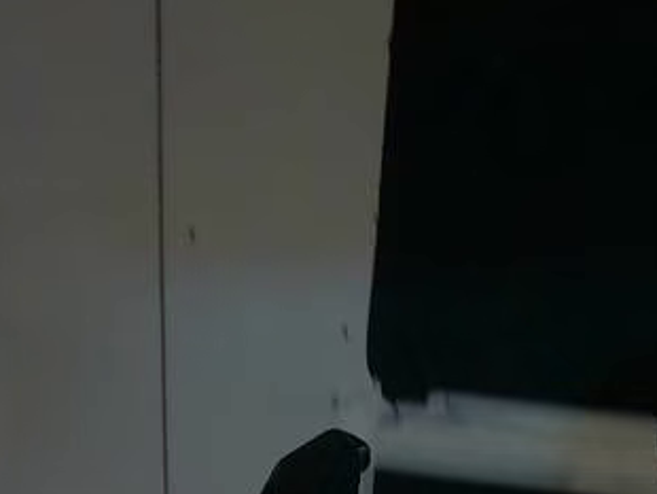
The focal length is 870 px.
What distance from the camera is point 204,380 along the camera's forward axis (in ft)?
2.499

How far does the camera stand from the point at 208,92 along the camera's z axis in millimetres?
715

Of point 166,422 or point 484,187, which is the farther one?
point 166,422

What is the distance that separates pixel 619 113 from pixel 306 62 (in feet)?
0.782

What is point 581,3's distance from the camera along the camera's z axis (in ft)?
1.956

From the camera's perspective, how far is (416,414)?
2.273 ft

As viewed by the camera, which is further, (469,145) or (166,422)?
(166,422)

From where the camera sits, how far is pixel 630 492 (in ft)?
2.090

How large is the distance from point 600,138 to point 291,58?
24.2 cm

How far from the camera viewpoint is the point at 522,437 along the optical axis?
0.662 m

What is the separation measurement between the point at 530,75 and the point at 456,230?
125mm

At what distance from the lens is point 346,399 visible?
71.3 cm

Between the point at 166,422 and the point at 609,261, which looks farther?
the point at 166,422

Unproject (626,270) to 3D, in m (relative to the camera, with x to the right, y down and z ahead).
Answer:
(0.217, 0.016, 0.609)

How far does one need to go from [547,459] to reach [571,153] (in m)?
0.240

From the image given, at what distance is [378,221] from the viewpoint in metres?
0.677

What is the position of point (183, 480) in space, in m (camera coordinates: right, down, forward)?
(-0.132, 0.213, 0.793)

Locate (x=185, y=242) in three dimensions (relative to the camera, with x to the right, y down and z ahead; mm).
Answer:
(-117, -2, 744)

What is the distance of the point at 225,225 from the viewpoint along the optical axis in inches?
28.65

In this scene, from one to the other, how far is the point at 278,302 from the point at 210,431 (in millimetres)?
143

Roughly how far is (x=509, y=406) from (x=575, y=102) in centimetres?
23.6
